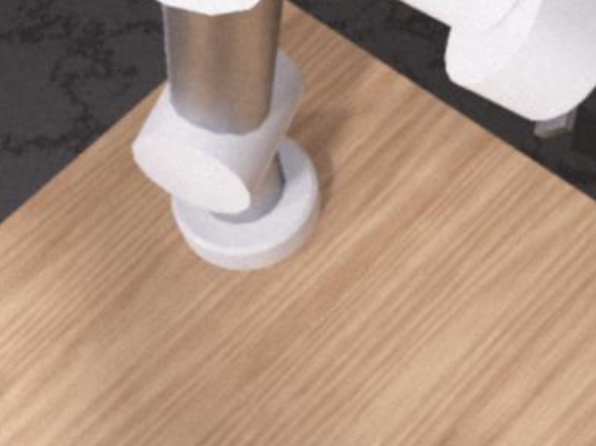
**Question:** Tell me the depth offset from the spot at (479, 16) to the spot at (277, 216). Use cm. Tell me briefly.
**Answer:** Close to 34.2 cm.

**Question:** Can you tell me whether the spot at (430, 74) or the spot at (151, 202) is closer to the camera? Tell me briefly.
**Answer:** The spot at (151, 202) is closest.

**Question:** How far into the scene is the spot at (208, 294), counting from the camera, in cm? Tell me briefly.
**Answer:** The spot at (208, 294) sits about 72.9 cm away.

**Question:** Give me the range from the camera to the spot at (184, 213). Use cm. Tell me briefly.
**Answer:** Somewhere near 72.8 cm.

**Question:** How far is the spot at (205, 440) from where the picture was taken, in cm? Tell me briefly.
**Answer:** Depth: 67.1 cm.

